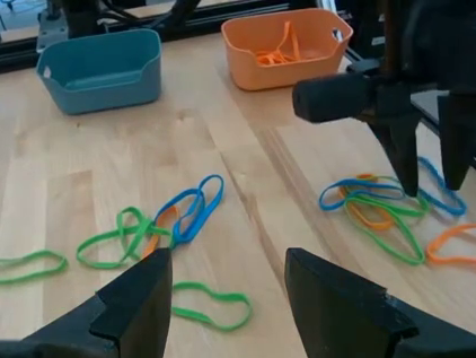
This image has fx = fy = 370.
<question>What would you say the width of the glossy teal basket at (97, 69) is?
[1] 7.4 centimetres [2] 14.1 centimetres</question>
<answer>[2] 14.1 centimetres</answer>
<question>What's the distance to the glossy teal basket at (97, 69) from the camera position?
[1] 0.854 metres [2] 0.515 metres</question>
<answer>[2] 0.515 metres</answer>
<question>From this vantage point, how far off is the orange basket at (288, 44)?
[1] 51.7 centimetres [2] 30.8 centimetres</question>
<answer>[1] 51.7 centimetres</answer>
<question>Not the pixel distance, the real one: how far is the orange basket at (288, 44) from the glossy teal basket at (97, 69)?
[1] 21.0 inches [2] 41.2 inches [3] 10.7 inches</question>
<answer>[3] 10.7 inches</answer>
